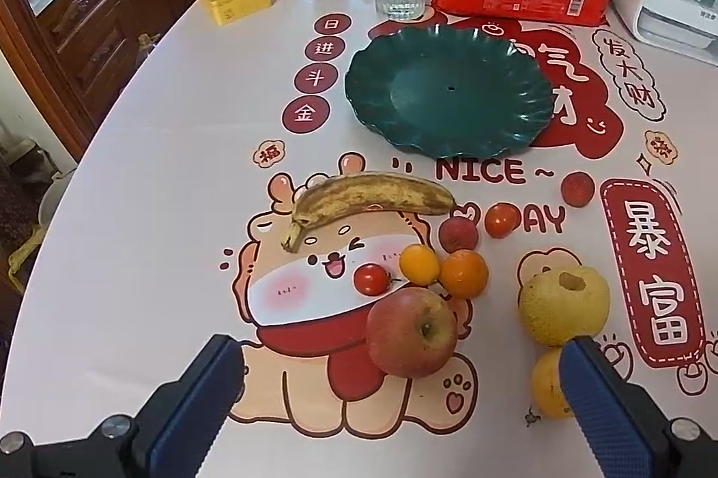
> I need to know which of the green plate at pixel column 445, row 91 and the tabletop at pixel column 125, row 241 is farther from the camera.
The farther one is the green plate.
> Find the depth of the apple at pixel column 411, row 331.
Around 27.6 centimetres.
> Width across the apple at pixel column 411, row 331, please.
Maybe 6.5 centimetres.
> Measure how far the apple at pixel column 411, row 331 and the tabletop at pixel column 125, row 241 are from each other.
Around 31.3 centimetres, point to point.
